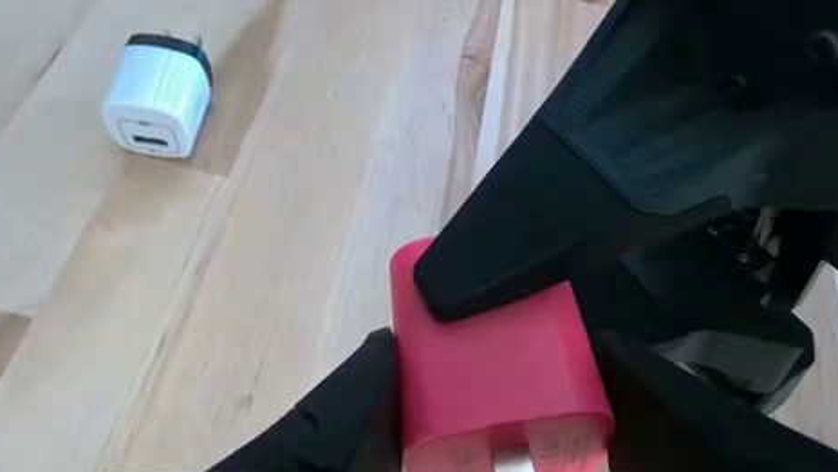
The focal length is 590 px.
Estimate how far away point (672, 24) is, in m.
0.10
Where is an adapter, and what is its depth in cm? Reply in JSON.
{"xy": [156, 105], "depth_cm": 20.2}
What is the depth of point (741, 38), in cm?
9.7
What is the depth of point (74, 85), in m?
0.23
